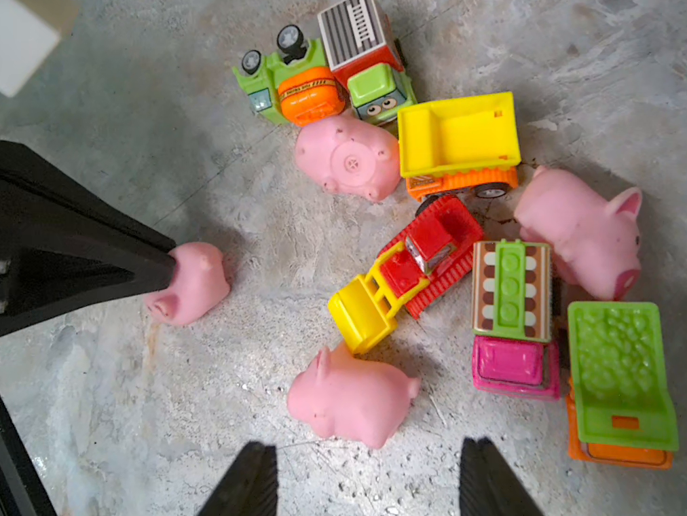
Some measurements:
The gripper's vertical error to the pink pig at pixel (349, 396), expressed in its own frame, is 0.04 m down.
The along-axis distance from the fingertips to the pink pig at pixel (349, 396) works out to 0.05 m.
